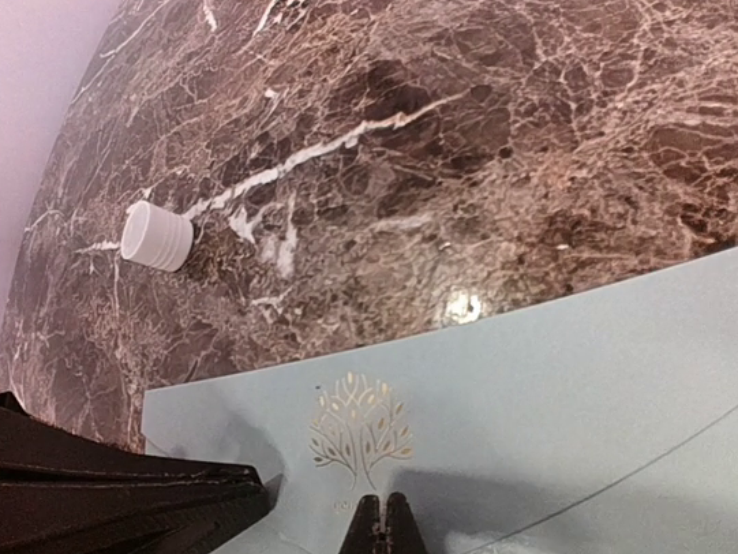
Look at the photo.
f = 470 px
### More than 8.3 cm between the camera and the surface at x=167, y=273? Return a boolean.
True

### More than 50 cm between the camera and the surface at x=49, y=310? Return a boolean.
False

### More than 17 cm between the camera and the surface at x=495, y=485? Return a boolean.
False

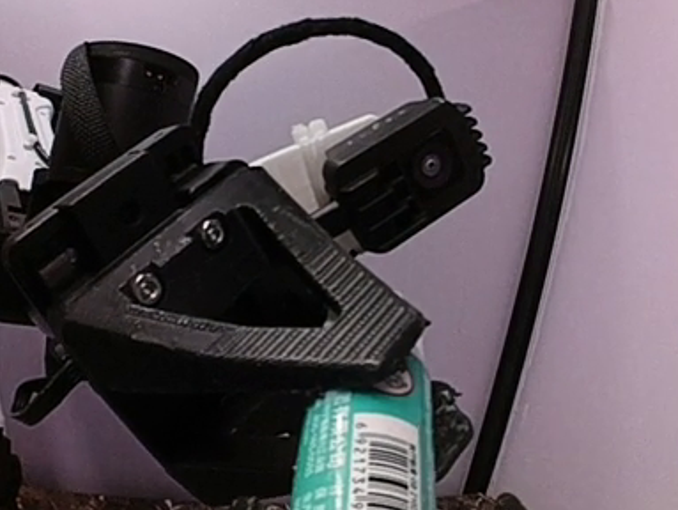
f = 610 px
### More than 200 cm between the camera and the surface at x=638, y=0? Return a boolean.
False

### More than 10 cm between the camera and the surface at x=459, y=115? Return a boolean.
True

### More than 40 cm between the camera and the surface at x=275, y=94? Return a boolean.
True

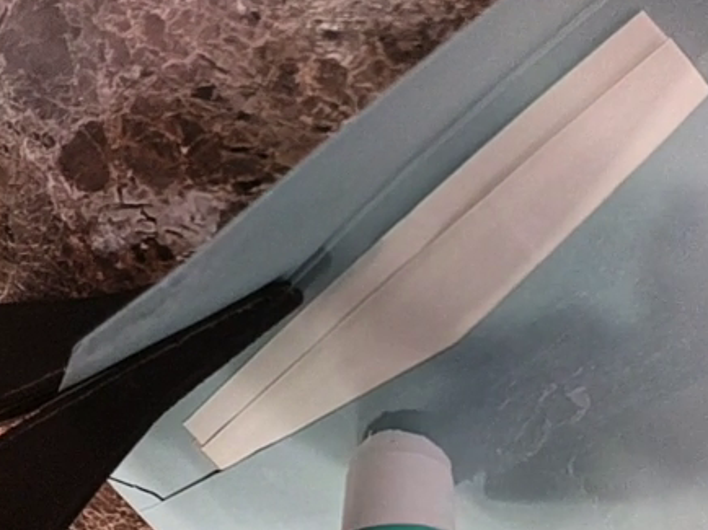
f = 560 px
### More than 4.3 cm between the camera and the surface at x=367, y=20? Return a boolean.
True

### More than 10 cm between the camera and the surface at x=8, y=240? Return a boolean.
True

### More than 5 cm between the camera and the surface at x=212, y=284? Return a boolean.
True

